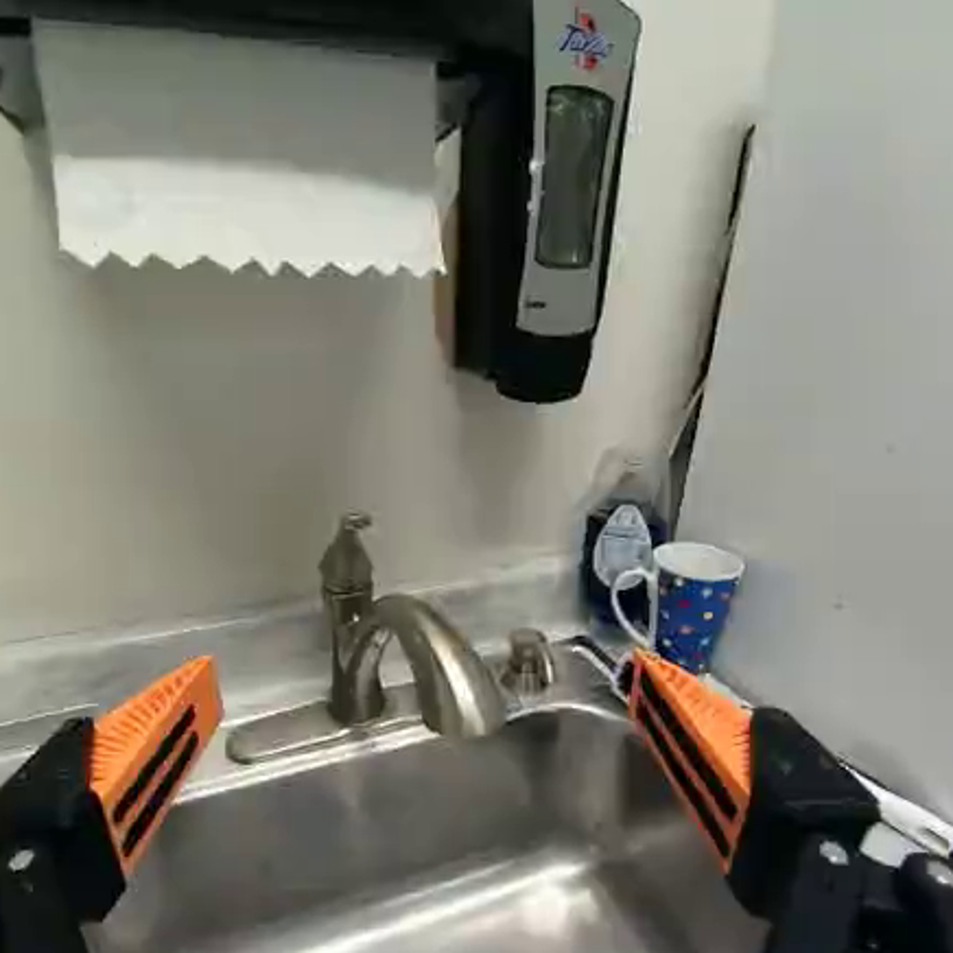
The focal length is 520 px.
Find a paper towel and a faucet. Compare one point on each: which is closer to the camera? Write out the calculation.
Paper towel: pixel (232, 151), depth ~ 27.4 cm
Faucet: pixel (460, 698), depth ~ 30.7 cm
Compare the depths: 27.4 < 30.7
Closer: paper towel
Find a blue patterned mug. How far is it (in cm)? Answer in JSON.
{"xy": [693, 578], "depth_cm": 52.8}
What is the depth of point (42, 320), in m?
0.414
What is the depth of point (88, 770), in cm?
11.9
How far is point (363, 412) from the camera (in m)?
0.535
